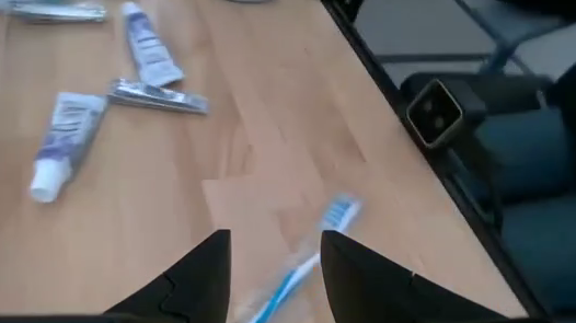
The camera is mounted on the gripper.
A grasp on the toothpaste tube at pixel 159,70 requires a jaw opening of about 2.8 centimetres.
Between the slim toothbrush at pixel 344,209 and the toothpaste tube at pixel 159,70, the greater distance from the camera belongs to the toothpaste tube.
